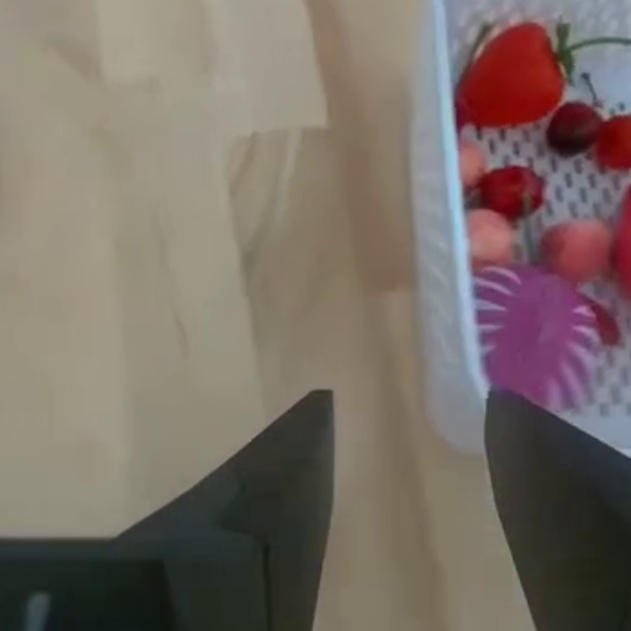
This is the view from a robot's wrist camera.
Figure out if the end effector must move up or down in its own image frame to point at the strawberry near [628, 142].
up
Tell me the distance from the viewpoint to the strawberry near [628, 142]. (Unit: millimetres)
233
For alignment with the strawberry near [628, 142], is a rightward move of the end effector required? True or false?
true
